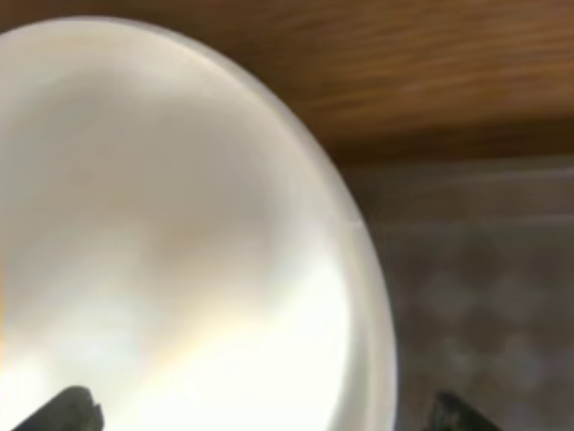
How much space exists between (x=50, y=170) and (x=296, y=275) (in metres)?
0.098

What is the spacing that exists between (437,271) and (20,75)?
0.495ft

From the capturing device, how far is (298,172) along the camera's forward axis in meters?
0.165

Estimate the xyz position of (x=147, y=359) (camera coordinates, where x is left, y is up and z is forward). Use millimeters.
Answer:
(49, -50, 215)

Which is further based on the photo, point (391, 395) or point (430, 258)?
point (430, 258)

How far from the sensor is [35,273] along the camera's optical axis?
0.739 feet

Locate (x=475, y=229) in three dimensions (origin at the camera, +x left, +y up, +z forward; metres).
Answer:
(-0.055, -0.004, 0.183)

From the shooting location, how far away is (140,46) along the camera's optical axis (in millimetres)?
183

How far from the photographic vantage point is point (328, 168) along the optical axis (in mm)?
160

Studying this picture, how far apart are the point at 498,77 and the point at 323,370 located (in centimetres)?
10.0

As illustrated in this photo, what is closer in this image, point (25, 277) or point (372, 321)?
point (372, 321)

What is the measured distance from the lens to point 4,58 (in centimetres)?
20.0

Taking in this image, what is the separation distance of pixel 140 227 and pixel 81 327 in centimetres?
4.4

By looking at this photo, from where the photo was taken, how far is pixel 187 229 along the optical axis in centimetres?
21.1

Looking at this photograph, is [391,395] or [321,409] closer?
[391,395]

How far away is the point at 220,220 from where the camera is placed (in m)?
0.205

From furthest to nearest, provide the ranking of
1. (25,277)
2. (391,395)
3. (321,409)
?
1. (25,277)
2. (321,409)
3. (391,395)

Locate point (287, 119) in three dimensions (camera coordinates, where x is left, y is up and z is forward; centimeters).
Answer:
(0.0, 2.5, 16.1)

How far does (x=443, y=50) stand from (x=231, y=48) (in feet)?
0.232

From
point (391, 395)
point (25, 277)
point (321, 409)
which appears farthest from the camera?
point (25, 277)

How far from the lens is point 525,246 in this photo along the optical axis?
7.02 inches

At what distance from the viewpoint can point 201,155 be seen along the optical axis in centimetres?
19.9

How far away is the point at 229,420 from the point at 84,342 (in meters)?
0.062
